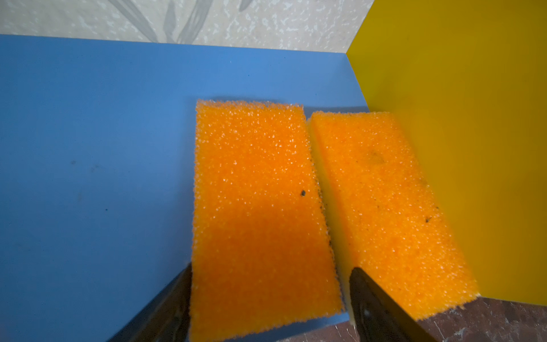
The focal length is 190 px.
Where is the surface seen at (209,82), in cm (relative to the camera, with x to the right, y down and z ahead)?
(-4.9, -6.3, 14.9)

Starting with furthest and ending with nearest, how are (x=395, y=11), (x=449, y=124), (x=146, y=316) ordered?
1. (x=395, y=11)
2. (x=449, y=124)
3. (x=146, y=316)

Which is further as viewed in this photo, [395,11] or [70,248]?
[395,11]

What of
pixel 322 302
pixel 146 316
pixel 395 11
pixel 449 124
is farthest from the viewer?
pixel 395 11

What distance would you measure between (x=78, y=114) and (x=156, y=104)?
4.5 cm

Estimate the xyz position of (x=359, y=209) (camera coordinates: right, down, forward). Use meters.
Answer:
(0.049, 0.021, 0.108)

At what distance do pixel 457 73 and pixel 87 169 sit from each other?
0.213m

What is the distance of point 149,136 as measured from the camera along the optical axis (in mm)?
124

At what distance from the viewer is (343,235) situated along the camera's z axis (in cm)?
10.2

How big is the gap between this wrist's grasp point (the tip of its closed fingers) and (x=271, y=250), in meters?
0.015

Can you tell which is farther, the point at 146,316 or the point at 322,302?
the point at 322,302

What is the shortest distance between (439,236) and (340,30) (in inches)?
14.73

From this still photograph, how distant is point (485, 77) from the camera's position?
0.307ft

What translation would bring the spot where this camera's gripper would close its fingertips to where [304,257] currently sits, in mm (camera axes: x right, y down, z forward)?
(16, -11, 0)

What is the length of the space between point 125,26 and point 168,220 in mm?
298

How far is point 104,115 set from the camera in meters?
0.124

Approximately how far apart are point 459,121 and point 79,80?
0.237 meters

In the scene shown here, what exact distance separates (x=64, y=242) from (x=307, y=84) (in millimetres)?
184

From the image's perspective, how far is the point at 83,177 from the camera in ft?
0.355

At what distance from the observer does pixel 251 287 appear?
3.37 inches

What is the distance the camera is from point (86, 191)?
106 mm

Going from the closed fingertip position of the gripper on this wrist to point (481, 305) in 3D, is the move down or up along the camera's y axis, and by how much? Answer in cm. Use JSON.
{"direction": "down", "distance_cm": 12.7}

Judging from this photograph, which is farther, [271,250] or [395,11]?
[395,11]

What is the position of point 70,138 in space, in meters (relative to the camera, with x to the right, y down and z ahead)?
(-0.121, -0.018, 0.115)

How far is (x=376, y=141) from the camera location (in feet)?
0.421

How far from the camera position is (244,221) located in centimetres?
9.5

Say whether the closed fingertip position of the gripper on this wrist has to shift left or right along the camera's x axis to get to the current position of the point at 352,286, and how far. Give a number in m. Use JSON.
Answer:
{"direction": "right", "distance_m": 0.039}
